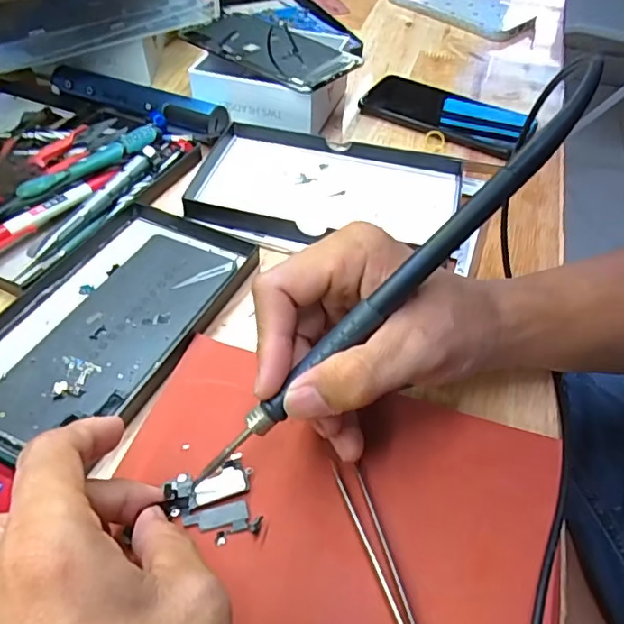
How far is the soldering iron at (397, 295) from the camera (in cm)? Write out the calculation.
Edges: (589, 58), (196, 484)
True size parallel to the image plane ≈ 23.3 cm
Apparent size = √((589 − 196)² + (484 − 58)²) = 580 px
Focal length ≈ 560 px
Depth = focal length × true size ÷ apparent size = 560 × 23.3 ÷ 580 = 22.5 cm
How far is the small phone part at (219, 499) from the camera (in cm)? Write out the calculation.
Edges: (163, 506), (250, 481)
True size parallel to the image plane ≈ 3.9 cm
Apparent size = √((250 − 163)² + (506 − 481)²) = 91 px
Depth = focal length × true size ÷ apparent size = 560 × 3.9 ÷ 91 = 24.0 cm
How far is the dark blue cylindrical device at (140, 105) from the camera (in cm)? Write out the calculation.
Edges: (50, 79), (227, 127)
True size parallel to the image plane ≈ 14.8 cm
Apparent size = √((227 − 50)² + (127 − 79)²) = 183 px
Depth = focal length × true size ÷ apparent size = 560 × 14.8 ÷ 183 = 45.3 cm
